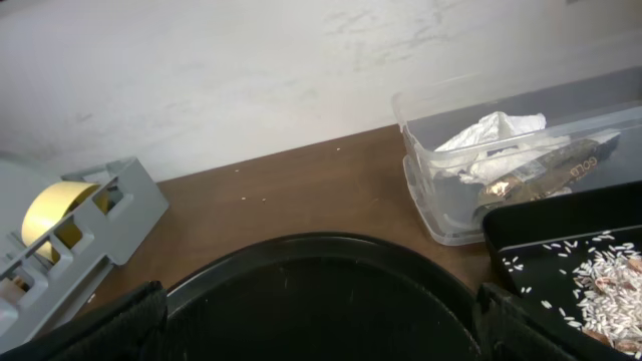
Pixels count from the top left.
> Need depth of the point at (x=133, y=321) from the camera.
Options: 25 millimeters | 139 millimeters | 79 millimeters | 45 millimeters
79 millimeters
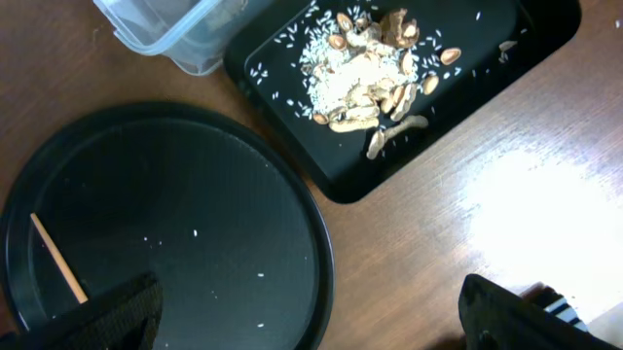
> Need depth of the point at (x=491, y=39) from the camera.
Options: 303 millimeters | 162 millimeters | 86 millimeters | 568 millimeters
303 millimeters
